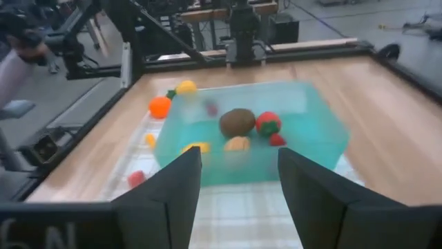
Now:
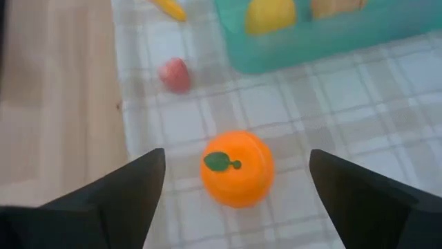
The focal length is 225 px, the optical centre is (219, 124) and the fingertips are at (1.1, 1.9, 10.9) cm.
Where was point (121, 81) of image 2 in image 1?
[108, 179]
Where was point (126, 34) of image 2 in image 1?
[126, 157]
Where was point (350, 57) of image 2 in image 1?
[243, 186]
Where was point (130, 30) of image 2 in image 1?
[129, 156]
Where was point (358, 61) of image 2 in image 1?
[248, 190]
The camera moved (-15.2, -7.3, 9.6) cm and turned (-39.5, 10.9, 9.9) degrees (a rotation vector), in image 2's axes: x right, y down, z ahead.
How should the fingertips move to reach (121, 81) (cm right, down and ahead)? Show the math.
In image 1: (108, 179)
Lens distortion: small
Without the rotation = (108, 179) rotated by (39.5, -10.9, -9.9) degrees = (39, 40)
Parallax in x = 39 − 121 = -82 px
Pixels from centre = 39 − 219 = -180 px
Depth = (focal length × move right − pixels from centre × move ahead) ÷ parallax = (225 × (-15.2) − (-180) × 9.6) ÷ (-82) = (-3420 − (-1728)) ÷ (-82) = -1692 ÷ (-82) = 20.6 cm
Right of the camera = (x − centre x) × depth ÷ focal length = (121 − 219) × 20.6 ÷ 225 = -9.0 cm
Down from the camera = (y − centre y) × depth ÷ focal length = (81 − 124) × 20.6 ÷ 225 = -3.9 cm
Offset = (right, down, depth) − fingertips = (-9.0, -3.9, 20.6) − (1.1, 1.9, 10.9) = (-10.1, -5.8, 9.7) cm
Between the fingers? no
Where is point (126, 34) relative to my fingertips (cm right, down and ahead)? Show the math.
In image 1: (126, 157)
Lens distortion: small
Without the rotation = (126, 157) rotated by (39.5, -10.9, -9.9) degrees = (46, 9)
Parallax in x = 46 − 126 = -80 px
Pixels from centre = 46 − 219 = -173 px
Depth = (focal length × move right − pixels from centre × move ahead) ÷ parallax = (225 × (-15.2) − (-173) × 9.6) ÷ (-80) = (-3420 − (-1660.8)) ÷ (-80) = -1759.2 ÷ (-80) = 22.0 cm
Right of the camera = (x − centre x) × depth ÷ focal length = (126 − 219) × 22.0 ÷ 225 = -9.1 cm
Down from the camera = (y − centre y) × depth ÷ focal length = (34 − 124) × 22.0 ÷ 225 = -8.8 cm
Offset = (right, down, depth) − fingertips = (-9.1, -8.8, 22.0) − (1.1, 1.9, 10.9) = (-10.2, -10.7, 11.1) cm
Between the fingers? no
